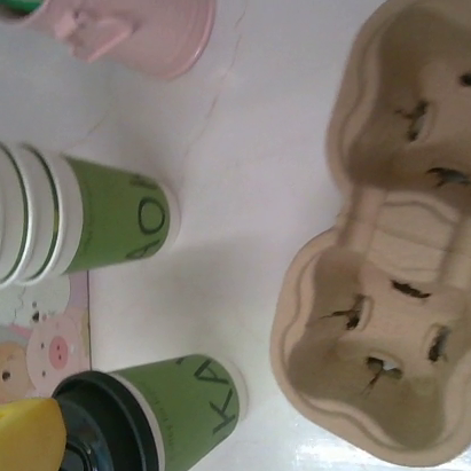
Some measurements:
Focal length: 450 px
Question: The takeout coffee at 188,424, left of the hand or right of it?
Answer: Left

Question: Project the fingertip-to-takeout coffee at 188,424 vector onto the approach axis: how long is it, in cm?
Answer: 12.3 centimeters

Question: image from the wrist: is it up or down to get on the takeout coffee at 188,424
Answer: Down

